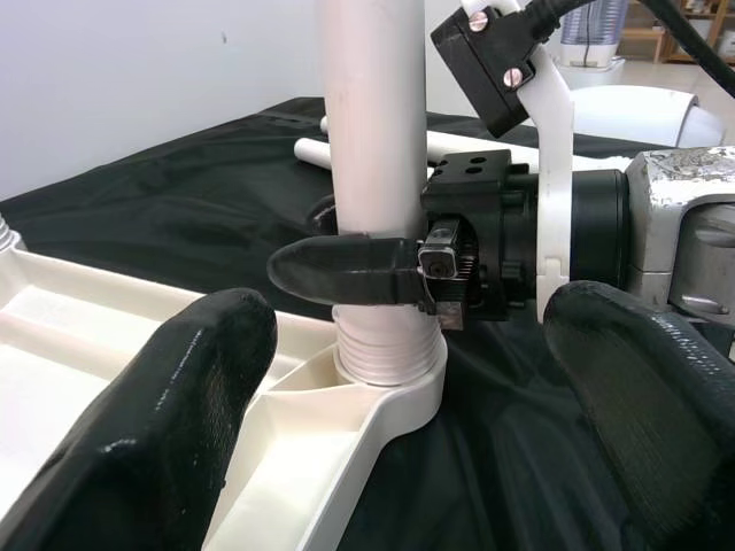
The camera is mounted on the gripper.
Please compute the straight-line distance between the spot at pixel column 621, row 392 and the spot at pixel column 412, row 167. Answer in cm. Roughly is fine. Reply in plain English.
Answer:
Close to 13 cm.
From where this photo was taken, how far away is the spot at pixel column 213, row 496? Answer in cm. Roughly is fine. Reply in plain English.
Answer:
Roughly 7 cm from the viewpoint.
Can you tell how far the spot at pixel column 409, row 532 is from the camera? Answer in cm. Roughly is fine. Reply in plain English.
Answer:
I'd estimate 21 cm.
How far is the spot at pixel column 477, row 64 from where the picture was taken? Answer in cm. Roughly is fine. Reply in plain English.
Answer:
15 cm from the camera.
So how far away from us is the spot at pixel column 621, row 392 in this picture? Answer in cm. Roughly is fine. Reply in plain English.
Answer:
That's 8 cm.
